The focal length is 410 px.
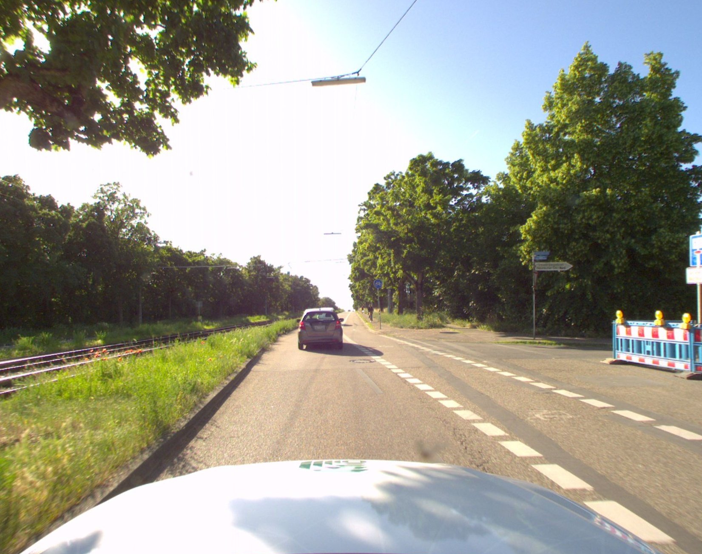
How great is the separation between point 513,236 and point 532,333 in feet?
29.9

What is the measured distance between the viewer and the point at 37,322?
34.7 metres

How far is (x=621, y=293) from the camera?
1811cm

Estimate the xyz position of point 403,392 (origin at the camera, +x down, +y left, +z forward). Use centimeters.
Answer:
(199, -89, 713)

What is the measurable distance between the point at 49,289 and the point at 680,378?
1409 inches

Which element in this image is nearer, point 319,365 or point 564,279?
point 319,365

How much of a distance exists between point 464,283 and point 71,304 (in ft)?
113

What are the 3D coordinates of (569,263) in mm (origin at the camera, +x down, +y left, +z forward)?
(-513, -9037, 17814)

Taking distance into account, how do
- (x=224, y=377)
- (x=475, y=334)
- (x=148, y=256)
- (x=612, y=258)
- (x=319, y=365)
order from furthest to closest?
(x=148, y=256) > (x=475, y=334) > (x=612, y=258) > (x=319, y=365) > (x=224, y=377)

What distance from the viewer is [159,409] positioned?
4.64 metres

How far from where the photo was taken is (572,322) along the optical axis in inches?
760

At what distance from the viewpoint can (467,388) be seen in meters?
7.36

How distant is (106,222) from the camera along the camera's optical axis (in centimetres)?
4138

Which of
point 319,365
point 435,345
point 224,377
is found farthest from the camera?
point 435,345

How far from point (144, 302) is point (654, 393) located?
2183 inches

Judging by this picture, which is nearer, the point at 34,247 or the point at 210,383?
the point at 210,383

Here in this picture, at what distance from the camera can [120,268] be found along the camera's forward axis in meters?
44.7

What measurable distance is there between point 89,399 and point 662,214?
2201 cm

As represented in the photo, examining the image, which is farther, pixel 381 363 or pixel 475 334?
pixel 475 334

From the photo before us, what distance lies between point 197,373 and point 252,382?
116 centimetres

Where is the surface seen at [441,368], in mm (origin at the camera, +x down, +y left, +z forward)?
(2184, -2136, 9950)

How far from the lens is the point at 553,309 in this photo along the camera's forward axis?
66.1 ft

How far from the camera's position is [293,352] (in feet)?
44.1
